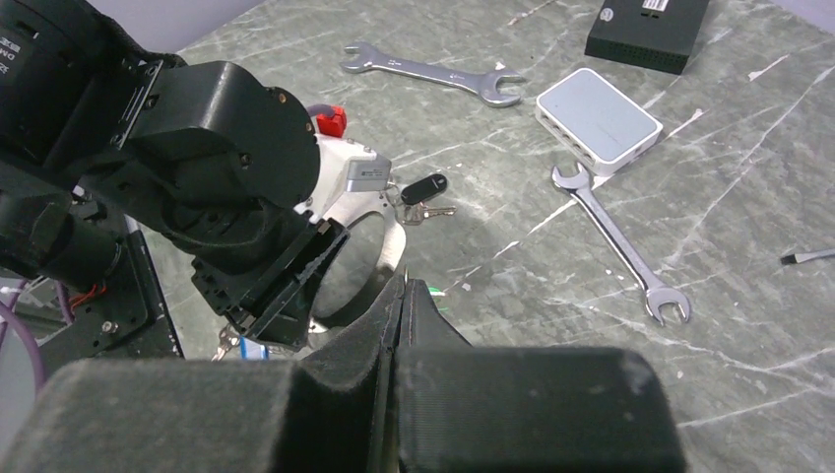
### In the wrist camera image, does the black-tagged key need to be moved right or left to be at the black box near (x=645, y=30)? Format: JSON
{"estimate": "right"}

### Based on the image, is the small white box near (x=590, y=115) less than 4 cm across? Format: JSON
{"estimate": false}

### If the small white box near (x=590, y=115) were picked up and set down at the black-tagged key, which way would it have moved across the image: left or right? Format: JSON
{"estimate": "left"}

### Toward the black-tagged key in the image: is the black box near (x=645, y=30) moved up or down? Format: JSON
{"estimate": "down"}

### To be placed on the small white box near (x=590, y=115), does the black-tagged key have to go down or up in the frame? Format: JSON
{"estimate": "up"}

